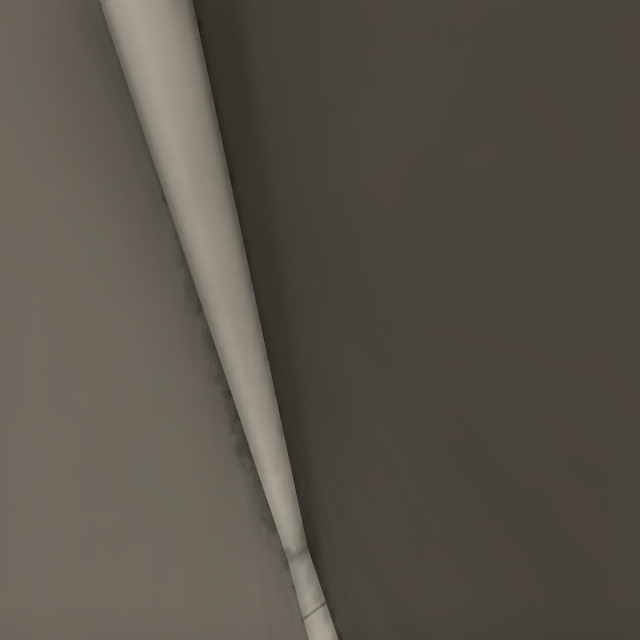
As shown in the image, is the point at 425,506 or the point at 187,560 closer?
the point at 187,560

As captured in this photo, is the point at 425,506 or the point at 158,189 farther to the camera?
the point at 158,189

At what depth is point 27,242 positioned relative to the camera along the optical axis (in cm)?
6.9

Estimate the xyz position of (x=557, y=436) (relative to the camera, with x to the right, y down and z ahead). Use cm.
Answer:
(7.6, 3.7, 7.8)

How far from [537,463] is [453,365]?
0.04 m

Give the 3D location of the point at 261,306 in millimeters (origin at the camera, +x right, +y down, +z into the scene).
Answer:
(-141, -33, 591)

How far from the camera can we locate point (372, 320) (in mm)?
159

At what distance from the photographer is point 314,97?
0.498 feet

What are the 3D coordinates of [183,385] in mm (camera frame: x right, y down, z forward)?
(-109, 52, 196)

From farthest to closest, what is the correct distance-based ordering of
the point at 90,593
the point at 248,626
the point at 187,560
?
the point at 248,626
the point at 187,560
the point at 90,593

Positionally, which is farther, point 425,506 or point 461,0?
point 425,506

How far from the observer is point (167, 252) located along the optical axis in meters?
0.31

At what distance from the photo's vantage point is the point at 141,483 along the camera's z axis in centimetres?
9.1

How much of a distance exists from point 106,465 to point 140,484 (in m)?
0.02

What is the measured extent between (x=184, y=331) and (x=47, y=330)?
216 mm

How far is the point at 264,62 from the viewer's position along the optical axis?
0.673ft

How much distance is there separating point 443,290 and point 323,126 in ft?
0.42

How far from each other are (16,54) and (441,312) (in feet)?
0.63

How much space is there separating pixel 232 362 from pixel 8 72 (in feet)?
2.23

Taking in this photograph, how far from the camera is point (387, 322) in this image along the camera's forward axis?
14.5cm

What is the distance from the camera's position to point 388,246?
126mm

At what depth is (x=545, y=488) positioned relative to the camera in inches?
3.38

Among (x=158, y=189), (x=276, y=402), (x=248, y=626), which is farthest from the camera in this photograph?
(x=276, y=402)
